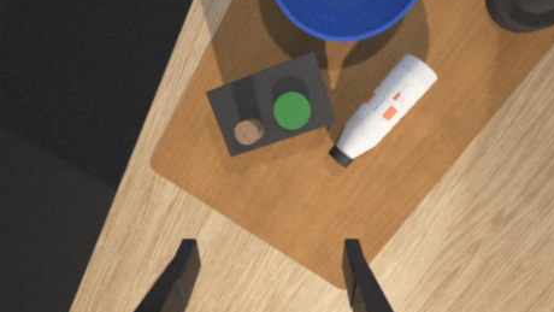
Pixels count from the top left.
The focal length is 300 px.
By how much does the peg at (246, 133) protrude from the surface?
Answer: Approx. 27 mm.
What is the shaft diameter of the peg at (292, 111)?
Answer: Approx. 38 mm.
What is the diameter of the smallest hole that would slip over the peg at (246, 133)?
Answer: Approx. 24 mm.
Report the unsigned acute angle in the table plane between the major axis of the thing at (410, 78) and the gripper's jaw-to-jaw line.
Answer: Approx. 51°.
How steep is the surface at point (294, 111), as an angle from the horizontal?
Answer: Approx. 0°.
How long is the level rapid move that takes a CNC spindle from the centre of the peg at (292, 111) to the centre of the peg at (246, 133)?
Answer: Approx. 48 mm.
